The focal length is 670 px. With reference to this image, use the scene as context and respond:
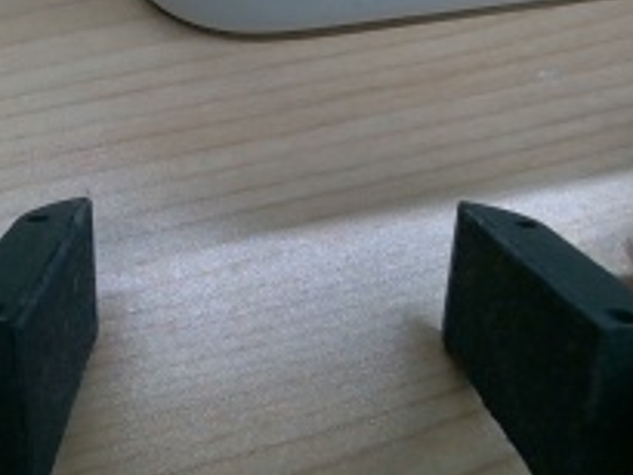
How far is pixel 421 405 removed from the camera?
109 millimetres

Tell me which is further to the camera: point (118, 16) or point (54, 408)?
point (118, 16)

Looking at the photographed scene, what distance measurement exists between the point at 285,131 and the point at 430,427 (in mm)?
59

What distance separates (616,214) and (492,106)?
30 mm

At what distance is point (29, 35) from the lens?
0.130m

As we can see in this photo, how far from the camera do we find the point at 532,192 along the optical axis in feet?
0.428

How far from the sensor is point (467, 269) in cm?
9.3

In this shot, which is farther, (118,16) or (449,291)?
(118,16)

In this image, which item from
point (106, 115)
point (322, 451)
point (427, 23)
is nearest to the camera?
point (322, 451)

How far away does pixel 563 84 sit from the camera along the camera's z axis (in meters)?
0.143

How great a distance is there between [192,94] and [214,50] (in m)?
0.012

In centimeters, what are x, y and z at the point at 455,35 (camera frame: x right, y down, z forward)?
(2.9, -4.3, 14.6)

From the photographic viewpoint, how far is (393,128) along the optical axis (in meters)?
0.133

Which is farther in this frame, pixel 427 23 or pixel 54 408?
pixel 427 23

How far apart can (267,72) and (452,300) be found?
60mm

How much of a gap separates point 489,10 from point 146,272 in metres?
0.094

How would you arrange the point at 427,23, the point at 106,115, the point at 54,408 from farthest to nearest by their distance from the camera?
the point at 427,23
the point at 106,115
the point at 54,408

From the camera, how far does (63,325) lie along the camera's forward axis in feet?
0.247

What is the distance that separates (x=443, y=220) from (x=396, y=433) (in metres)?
0.039

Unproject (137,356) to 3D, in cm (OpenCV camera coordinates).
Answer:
(-2.9, 1.9, 10.4)

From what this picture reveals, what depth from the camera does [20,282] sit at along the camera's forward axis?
6.8 centimetres

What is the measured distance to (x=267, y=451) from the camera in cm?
10.1

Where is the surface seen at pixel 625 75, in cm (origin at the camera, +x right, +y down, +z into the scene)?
(6.2, -3.3, 14.7)
